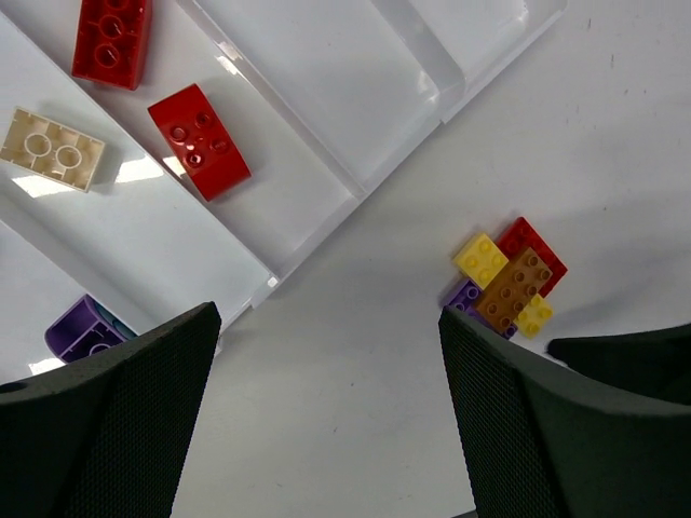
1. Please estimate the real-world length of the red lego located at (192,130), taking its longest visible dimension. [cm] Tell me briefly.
It's 5.9 centimeters long.
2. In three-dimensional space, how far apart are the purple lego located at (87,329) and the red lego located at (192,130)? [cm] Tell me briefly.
They're about 13.0 centimeters apart.
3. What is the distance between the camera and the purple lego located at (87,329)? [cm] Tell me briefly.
Estimated at 24.3 centimeters.
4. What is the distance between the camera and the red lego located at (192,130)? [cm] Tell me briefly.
About 23.8 centimeters from the camera.
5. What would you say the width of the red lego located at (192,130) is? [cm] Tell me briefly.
Roughly 3.1 centimeters.
